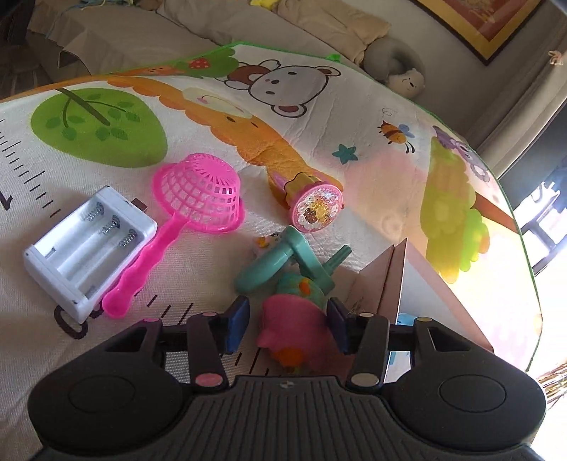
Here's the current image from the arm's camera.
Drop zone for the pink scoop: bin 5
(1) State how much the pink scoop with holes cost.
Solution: I can't tell the scoop's price from the photo.
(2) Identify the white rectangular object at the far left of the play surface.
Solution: It is an empty white battery holder with metal springs.
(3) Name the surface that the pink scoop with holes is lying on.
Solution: The printed play mat
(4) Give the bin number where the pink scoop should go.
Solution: The pink scoop should go in bin 5.
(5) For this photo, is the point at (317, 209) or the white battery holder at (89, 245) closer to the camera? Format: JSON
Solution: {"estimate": "white battery holder"}
